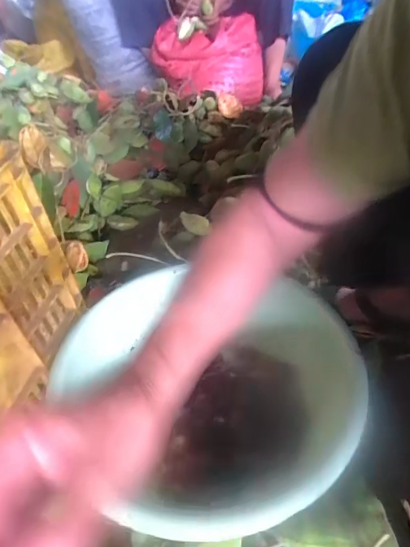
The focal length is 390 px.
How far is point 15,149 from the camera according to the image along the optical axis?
44.6cm

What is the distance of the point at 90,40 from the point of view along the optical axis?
54.21 inches

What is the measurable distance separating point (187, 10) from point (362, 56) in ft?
4.108

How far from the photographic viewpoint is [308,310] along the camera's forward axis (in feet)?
1.748

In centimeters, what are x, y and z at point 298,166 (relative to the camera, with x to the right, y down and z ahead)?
(7.1, -8.1, 29.4)

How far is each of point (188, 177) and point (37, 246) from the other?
55.1 cm

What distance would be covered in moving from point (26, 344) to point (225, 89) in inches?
45.48

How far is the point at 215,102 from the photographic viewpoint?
99.4cm

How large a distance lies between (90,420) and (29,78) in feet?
3.108

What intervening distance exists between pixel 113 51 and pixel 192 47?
0.341 meters

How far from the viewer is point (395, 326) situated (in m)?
0.581

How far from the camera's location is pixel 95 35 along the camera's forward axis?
4.505 ft

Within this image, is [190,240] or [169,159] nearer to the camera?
[190,240]

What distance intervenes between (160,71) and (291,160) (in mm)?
1257

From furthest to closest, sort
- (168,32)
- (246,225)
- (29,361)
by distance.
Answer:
(168,32) → (29,361) → (246,225)

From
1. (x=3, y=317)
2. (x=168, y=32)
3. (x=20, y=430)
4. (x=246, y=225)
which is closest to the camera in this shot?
(x=20, y=430)

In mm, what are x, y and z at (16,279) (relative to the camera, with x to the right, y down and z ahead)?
(-227, 8, 465)

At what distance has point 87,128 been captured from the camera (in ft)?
3.169

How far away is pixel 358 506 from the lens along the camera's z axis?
1.298ft

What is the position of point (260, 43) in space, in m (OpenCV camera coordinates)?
(0.203, -0.839, 1.412)

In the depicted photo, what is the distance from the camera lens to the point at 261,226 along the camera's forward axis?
13.58 inches

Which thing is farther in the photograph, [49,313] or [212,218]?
[212,218]

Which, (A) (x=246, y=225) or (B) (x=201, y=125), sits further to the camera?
(B) (x=201, y=125)
